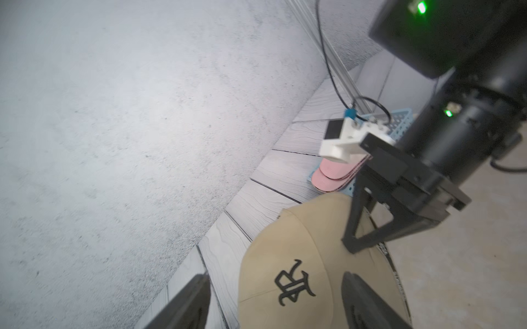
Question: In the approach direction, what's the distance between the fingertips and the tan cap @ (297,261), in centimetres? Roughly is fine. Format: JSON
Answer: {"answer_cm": 5}

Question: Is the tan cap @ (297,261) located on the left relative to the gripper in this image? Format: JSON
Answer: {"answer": false}

